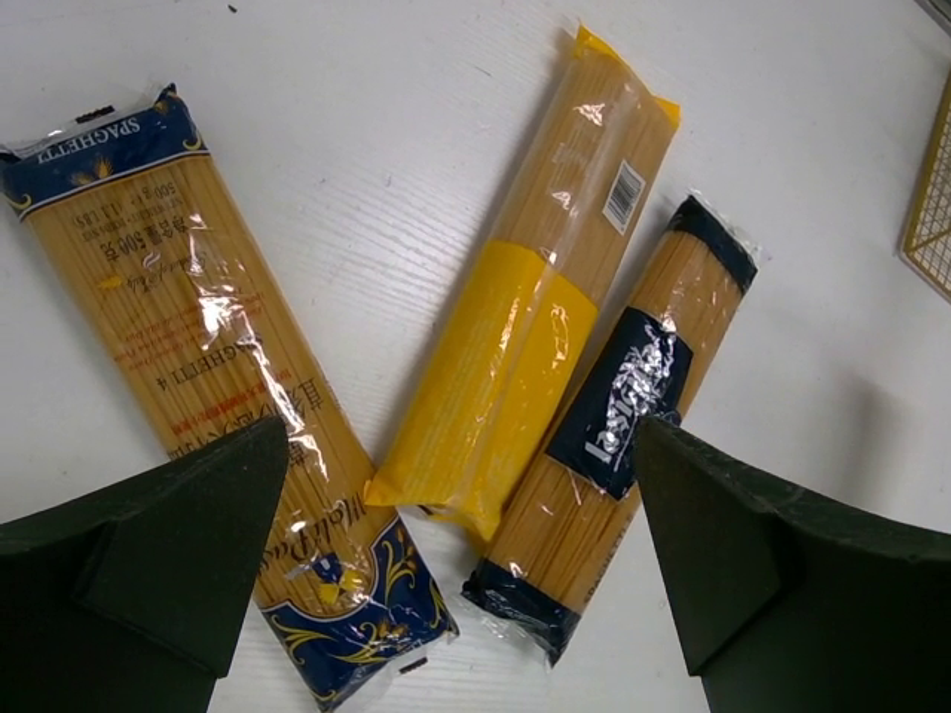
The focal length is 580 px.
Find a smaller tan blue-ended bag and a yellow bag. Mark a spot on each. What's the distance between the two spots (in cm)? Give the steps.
Smaller tan blue-ended bag: at (562, 517), depth ≈ 31.5 cm
Yellow bag: at (520, 334), depth ≈ 30.6 cm
Offset across the image ≈ 10.1 cm
Depth offset = 31.5 - 30.6 = 0.9 cm
Total distance = sqrt(offset across the image^2 + depth offset^2) = sqrt(10.1^2 + 0.9^2) = 10.1 cm
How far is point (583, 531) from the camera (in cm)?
31.6
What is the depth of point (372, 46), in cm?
30.0
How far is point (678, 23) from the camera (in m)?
0.385
